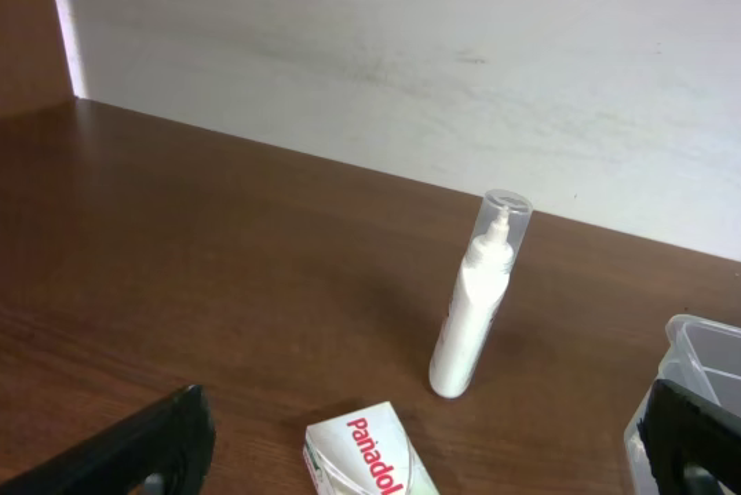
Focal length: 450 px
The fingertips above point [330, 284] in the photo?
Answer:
Nope
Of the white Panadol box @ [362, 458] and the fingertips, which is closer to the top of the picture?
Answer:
The fingertips
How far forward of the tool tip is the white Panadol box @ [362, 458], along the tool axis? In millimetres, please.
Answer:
About 86 mm
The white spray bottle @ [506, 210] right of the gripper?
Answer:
Yep
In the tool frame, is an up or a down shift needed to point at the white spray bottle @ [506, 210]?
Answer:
Down
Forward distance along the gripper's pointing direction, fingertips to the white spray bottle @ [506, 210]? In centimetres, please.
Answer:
About 16.8 cm
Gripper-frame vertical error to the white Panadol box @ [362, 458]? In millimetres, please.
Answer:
125 mm down
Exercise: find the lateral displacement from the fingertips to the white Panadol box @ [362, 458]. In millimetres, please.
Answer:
35 mm left
